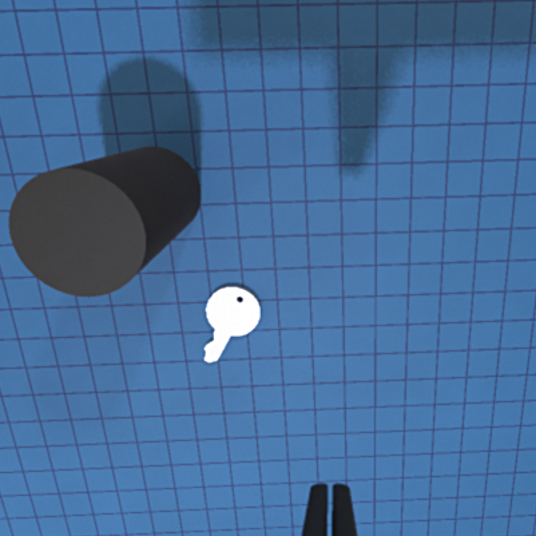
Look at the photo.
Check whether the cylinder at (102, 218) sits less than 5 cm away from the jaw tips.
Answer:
no
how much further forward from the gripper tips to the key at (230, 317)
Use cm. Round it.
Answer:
Around 13 cm to go.
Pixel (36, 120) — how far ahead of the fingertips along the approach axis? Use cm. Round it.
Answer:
I'd say 12 cm.
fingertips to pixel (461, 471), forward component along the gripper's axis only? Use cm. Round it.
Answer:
About 14 cm, forward only.
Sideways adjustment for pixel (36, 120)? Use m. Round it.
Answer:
0.13 m left, more or less.
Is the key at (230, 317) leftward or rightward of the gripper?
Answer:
I'd say left.
